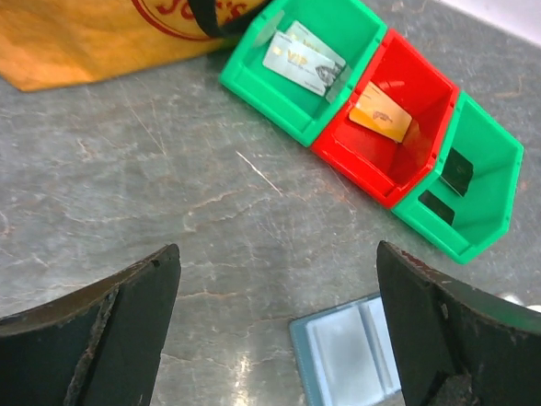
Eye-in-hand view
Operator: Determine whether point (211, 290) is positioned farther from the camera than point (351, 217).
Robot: no
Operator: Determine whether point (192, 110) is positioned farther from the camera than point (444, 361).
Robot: yes
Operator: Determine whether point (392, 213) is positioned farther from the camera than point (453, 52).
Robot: no
